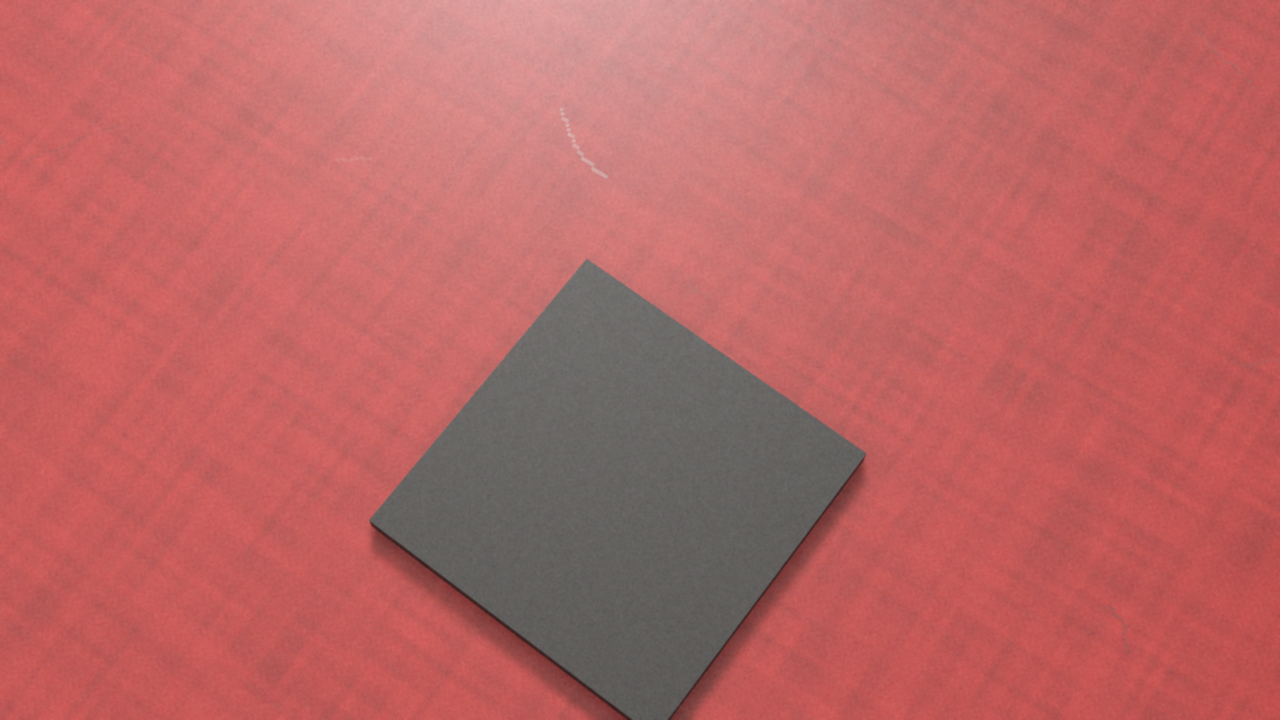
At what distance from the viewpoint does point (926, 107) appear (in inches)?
13.15

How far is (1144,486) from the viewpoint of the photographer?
310 mm

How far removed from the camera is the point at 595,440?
308 millimetres

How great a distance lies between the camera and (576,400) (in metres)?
0.311

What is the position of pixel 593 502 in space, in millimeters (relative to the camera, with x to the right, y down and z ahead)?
(-7, 23, 305)

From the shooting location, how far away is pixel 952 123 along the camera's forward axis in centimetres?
33.3

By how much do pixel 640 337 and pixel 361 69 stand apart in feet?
0.236

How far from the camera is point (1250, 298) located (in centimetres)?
32.1

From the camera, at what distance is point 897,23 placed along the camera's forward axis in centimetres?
34.0

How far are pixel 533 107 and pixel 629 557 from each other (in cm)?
8.4

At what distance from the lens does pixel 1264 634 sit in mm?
301

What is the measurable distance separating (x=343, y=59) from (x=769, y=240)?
0.270ft

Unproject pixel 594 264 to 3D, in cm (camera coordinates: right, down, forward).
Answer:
(-0.8, -1.6, 31.9)

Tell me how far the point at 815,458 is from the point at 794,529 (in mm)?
12

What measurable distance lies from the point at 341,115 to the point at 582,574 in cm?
9.4

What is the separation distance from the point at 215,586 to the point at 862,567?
10.3 cm

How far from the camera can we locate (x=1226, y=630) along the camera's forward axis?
0.301 metres

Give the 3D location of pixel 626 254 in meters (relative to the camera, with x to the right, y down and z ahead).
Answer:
(-0.002, -0.018, 0.324)
